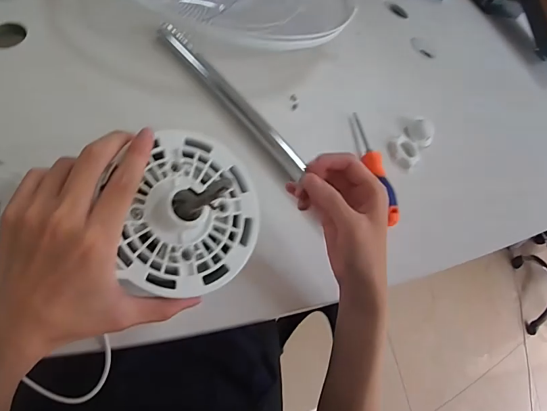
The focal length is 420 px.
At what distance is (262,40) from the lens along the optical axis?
59.1cm

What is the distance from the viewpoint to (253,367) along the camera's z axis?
1.693 feet

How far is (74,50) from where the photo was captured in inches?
18.72

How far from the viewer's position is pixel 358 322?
404 mm

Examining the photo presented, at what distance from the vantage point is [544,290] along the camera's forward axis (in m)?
1.59

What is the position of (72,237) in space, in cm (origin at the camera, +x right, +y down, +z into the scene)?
(-11.5, 1.9, 22.0)

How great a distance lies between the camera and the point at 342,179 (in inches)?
15.63

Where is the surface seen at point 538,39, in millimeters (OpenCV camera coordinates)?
(833, -480, 1000)

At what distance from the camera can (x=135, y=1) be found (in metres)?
0.56

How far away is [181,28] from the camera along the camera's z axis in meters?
0.55

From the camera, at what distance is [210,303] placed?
428mm

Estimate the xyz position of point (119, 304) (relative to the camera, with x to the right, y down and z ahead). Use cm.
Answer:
(-9.8, 6.5, 25.1)

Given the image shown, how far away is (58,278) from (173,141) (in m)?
0.13
